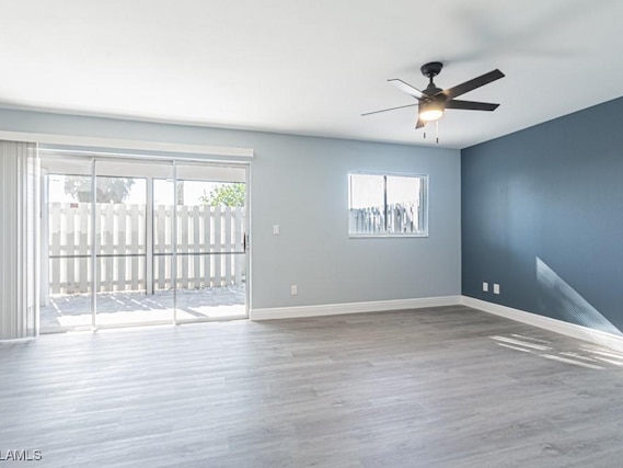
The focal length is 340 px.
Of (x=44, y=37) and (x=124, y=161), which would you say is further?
(x=124, y=161)

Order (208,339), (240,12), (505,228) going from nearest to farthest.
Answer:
(240,12) → (208,339) → (505,228)

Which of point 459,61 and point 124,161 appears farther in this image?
point 124,161

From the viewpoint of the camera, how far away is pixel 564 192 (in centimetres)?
395

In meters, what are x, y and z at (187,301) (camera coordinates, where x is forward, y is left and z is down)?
(4.72, 1.72, 0.95)

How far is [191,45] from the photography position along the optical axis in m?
2.47

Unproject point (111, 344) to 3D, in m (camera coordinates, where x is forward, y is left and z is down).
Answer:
(3.59, 2.11, 1.17)

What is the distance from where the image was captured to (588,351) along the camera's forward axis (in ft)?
11.0

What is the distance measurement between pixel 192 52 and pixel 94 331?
3.42 meters

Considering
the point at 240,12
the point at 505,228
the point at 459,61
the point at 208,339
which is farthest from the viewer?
the point at 505,228

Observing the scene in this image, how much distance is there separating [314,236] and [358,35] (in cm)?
287

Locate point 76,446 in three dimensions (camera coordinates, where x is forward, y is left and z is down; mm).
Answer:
(1882, 1302, 1176)

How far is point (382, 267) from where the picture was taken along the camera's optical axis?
16.9 ft

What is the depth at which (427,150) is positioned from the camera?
5377 millimetres

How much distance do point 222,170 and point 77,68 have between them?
2.02 metres

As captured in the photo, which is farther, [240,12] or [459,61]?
[459,61]

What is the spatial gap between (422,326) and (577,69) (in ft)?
9.98

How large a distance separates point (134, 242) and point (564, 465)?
4936 mm

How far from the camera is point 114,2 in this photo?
200 centimetres

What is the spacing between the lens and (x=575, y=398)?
238 cm

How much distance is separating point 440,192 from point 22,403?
547 cm

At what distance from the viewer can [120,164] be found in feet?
14.2

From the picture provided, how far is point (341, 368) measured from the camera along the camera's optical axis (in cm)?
292
